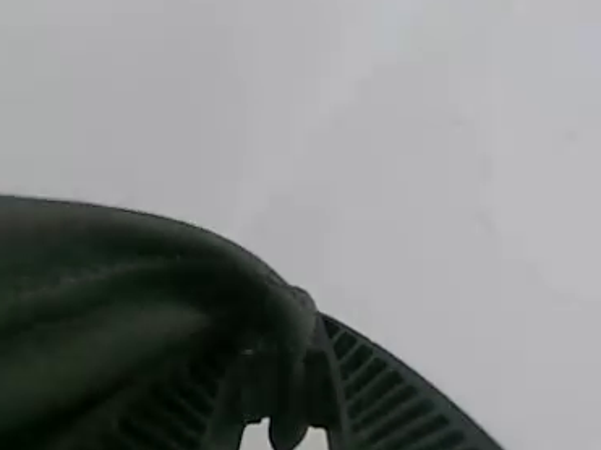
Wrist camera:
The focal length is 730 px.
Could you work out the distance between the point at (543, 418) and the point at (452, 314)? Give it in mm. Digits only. 66
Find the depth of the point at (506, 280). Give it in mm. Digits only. 338
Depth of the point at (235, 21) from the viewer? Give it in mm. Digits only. 325
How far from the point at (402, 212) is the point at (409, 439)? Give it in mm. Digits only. 243
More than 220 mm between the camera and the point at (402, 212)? yep
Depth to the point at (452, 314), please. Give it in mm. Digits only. 337
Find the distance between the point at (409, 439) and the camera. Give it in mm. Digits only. 95
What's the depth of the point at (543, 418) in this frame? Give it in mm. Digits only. 344
